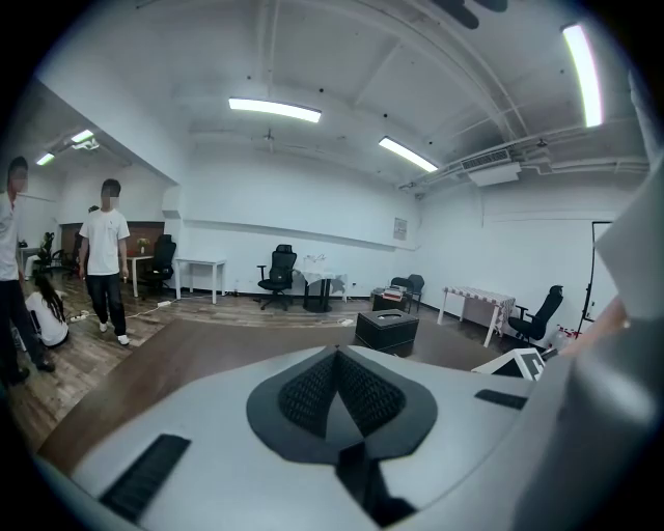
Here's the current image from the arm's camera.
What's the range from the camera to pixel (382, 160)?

It's about 327.1 cm away.

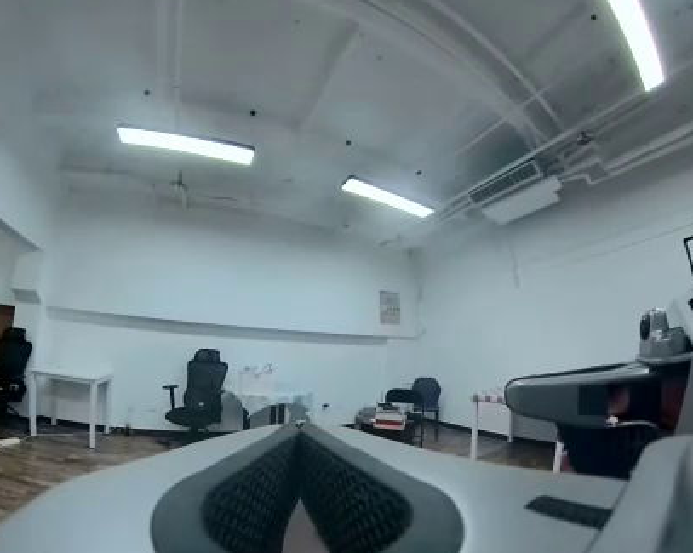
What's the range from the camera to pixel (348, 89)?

It's about 234.1 cm away.

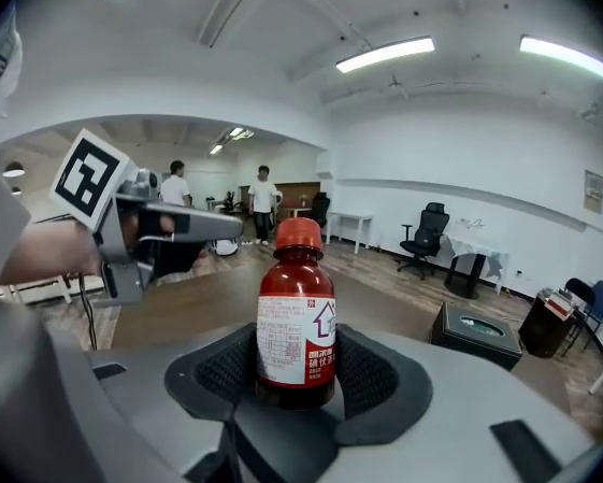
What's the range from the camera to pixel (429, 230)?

It's about 238.2 cm away.

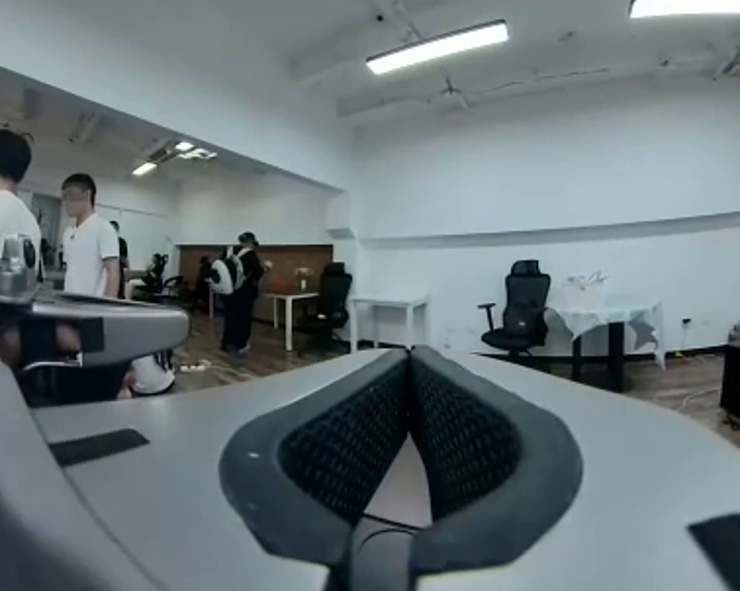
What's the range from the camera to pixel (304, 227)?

It's about 485.8 cm away.

